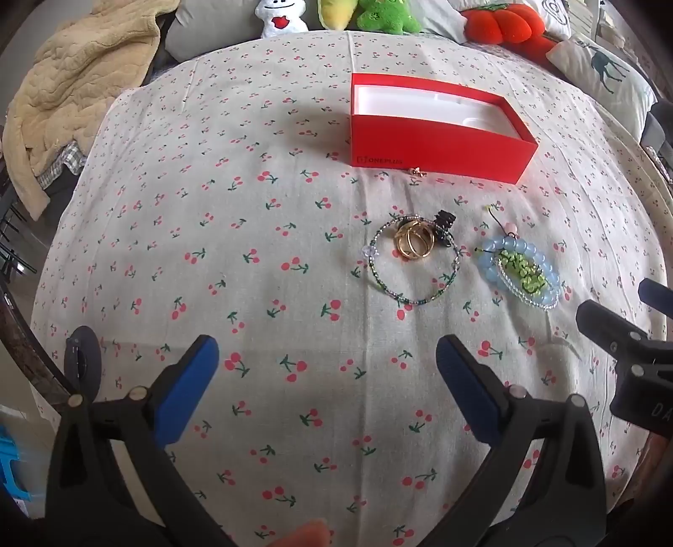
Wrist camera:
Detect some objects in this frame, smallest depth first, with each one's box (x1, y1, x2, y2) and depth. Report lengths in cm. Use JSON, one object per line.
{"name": "blue bead bracelet", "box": [477, 235, 561, 310], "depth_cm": 16.4}
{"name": "black hair clip", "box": [435, 210, 456, 247], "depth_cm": 16.8}
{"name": "green beaded bracelet", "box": [363, 215, 461, 306], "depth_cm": 17.2}
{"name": "red box", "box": [350, 73, 538, 184], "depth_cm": 17.4}
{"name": "gold ring", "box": [394, 220, 435, 260], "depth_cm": 17.6}

